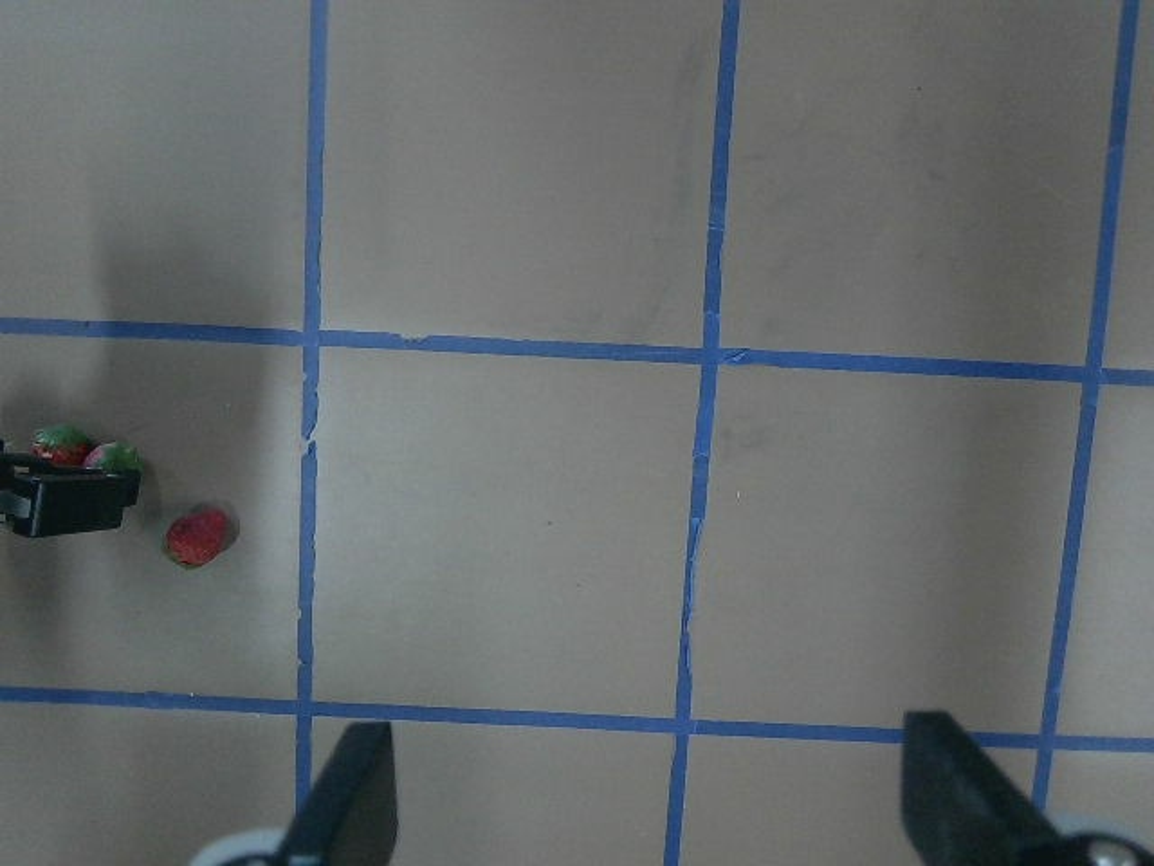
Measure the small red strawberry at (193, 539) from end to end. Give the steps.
Real size ≈ 4.0 cm
Endpoints: (167, 553), (230, 522)
Size in pixels = √((230 − 167)² + (553 − 522)²) = 70 px
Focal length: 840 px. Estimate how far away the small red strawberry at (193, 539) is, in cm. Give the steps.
Depth = focal length × real size ÷ size in pixels = 840 × 4.0 ÷ 70 = 48.0 cm
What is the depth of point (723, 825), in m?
0.550
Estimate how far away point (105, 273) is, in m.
0.508
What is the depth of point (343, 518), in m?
0.526
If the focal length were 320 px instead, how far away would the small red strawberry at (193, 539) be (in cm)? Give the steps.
Depth = focal length × real size ÷ size in pixels = 320 × 4.0 ÷ 70 = 18.3 cm
